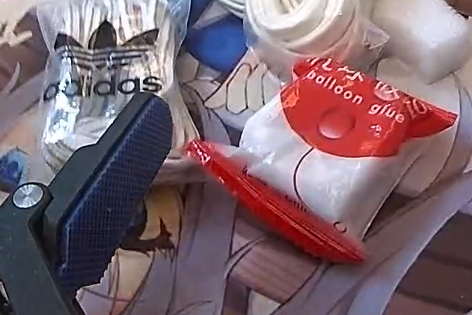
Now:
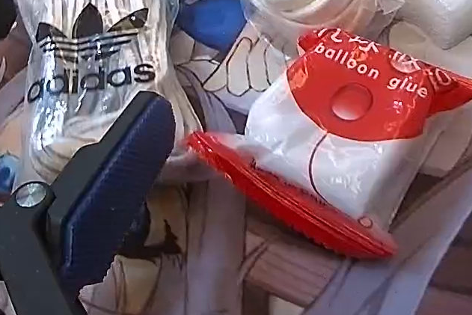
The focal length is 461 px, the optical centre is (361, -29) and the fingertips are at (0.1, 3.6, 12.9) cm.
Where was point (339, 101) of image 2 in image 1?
[325, 121]
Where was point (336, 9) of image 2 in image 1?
[329, 41]
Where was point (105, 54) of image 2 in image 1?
[117, 65]
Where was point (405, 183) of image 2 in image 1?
[381, 198]
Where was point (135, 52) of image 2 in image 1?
[144, 66]
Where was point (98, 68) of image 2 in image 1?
[110, 77]
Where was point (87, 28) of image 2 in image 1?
[102, 41]
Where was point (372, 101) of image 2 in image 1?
[354, 123]
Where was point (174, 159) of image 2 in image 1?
[172, 162]
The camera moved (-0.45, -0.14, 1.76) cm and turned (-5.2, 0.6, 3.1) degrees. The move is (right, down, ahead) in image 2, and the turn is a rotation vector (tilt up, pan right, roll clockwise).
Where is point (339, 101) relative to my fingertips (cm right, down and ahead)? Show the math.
In image 1: (325, 121)
Lens distortion: too large to triangulate
Depth by eye ≈ 12.6 cm
Right of the camera = (x - centre x) * depth / focal length = (339 - 361) * 12.6 / 461 = -0.6 cm
Down from the camera = (y - centre y) * depth / focal length = (101 - (-29)) * 12.6 / 461 = 3.6 cm
From the fingertips = (right, down, depth) - fingertips = (-0.6, 3.6, 12.6) - (0.1, 3.6, 12.9) = (-0.7, 0.0, -0.3) cm
Between the fingers? yes
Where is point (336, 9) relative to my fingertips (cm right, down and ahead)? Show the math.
In image 1: (329, 41)
Lens distortion: small
Corrected for the turn = (329, 41) rotated by (5.2, -0.6, -3.1) degrees = (327, 0)
Shift in x = 327 - 336 = -9 px, too small to triangulate
Depth by eye ≈ 15.2 cm
Right of the camera = (x - centre x) * depth / focal length = (336 - 361) * 15.2 / 461 = -0.8 cm
Down from the camera = (y - centre y) * depth / focal length = (9 - (-29)) * 15.2 / 461 = 1.3 cm
From the fingertips = (right, down, depth) - fingertips = (-0.8, 1.3, 15.2) - (0.1, 3.6, 12.9) = (-0.9, -2.3, 2.3) cm
Between the fingers? no
